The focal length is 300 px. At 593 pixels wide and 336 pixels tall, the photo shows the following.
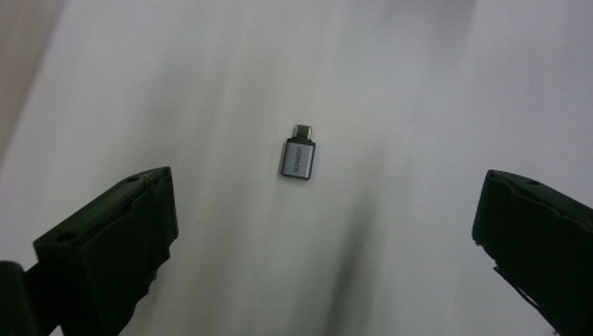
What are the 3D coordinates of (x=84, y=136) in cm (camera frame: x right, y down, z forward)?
(-11.0, -1.7, 15.7)

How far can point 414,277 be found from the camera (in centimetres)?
14.4

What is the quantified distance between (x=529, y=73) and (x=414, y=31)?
0.213ft

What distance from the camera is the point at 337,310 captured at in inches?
5.59

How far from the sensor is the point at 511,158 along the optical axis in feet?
0.50

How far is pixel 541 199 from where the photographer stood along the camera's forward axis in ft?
0.23

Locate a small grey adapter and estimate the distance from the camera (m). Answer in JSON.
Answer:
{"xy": [298, 154], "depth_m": 0.148}

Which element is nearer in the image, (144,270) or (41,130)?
(144,270)

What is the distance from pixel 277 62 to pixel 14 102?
0.14 meters

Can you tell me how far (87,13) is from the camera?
0.554ft

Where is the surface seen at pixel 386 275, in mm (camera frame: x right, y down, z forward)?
(43, 51, 144)

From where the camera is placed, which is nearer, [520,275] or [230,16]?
[520,275]

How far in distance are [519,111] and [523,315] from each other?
0.331 feet

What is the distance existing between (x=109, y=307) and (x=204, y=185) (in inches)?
3.64

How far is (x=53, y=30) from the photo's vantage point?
0.17 m

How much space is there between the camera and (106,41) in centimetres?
16.6

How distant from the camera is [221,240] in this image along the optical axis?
14.8 centimetres
